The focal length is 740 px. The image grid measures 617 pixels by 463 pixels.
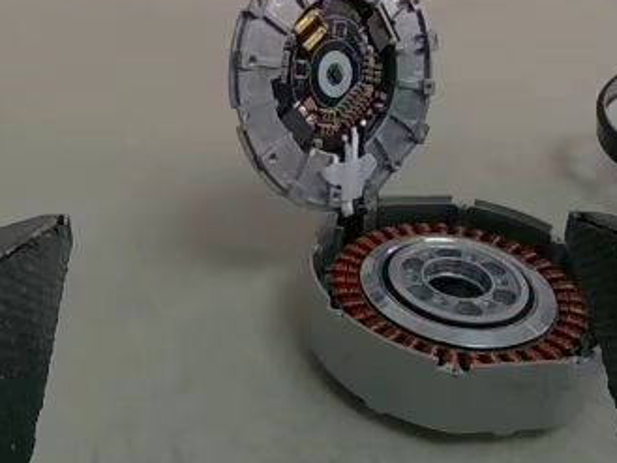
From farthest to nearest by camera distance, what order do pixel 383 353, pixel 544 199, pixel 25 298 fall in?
pixel 544 199 → pixel 383 353 → pixel 25 298

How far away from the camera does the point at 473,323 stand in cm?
18.6

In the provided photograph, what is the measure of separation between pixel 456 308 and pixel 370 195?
0.163 feet

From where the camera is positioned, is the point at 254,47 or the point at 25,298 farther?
the point at 254,47

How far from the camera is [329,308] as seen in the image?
193mm

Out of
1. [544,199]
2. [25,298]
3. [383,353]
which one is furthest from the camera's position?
[544,199]

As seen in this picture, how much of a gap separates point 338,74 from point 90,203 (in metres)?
0.111

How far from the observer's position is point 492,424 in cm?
18.2

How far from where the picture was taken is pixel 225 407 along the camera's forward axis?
0.639 ft

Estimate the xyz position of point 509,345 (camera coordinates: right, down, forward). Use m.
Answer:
(0.047, 0.027, 0.181)

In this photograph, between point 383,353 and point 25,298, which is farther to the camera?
point 383,353

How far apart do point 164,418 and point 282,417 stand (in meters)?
0.030

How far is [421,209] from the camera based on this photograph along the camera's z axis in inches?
9.27

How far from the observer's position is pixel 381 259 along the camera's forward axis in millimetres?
213

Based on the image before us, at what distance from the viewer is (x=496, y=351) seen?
0.591 ft

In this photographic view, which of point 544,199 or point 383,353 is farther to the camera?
point 544,199

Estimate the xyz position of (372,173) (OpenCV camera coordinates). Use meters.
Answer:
(0.019, -0.018, 0.225)

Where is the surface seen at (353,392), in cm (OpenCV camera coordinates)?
(1.1, 4.1, 19.2)

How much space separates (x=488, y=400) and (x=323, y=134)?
8.7 centimetres

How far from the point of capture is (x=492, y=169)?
0.312 metres

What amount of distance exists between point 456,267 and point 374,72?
0.202 feet

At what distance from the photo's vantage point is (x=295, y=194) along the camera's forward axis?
0.216m
